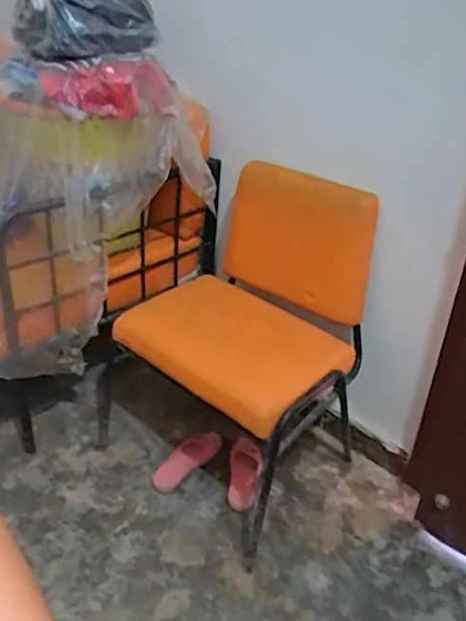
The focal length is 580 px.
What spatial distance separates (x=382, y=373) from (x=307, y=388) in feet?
1.404

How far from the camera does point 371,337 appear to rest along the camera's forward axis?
160.4 centimetres

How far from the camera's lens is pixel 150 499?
4.947ft

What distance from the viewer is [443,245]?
1.293 m

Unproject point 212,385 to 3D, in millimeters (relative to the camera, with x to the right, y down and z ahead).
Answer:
(-43, 159, 1241)

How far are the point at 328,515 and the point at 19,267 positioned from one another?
0.958 metres

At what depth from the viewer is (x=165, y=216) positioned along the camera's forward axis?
1669 mm

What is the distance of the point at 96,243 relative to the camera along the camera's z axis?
1.444m

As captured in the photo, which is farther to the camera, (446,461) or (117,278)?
(117,278)

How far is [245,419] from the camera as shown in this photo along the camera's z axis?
116.7 centimetres

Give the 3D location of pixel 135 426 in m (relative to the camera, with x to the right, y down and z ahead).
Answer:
(-0.282, 0.334, 1.699)

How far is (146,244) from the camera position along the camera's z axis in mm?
1653

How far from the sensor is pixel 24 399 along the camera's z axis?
1798 millimetres

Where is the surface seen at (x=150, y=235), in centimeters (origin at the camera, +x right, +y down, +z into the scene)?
(-23.9, -21.9, 166.9)

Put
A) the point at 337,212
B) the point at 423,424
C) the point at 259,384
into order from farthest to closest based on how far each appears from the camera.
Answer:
the point at 423,424 → the point at 337,212 → the point at 259,384

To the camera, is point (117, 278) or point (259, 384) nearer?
point (259, 384)

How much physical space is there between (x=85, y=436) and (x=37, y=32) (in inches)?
42.65

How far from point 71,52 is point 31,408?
3.442 feet

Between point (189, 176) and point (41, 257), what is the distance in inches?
16.27

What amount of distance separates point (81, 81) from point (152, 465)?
99.3 centimetres

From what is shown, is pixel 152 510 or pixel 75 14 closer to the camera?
pixel 75 14

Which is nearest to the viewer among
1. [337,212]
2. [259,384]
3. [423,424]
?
[259,384]

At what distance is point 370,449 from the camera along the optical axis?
1586 mm
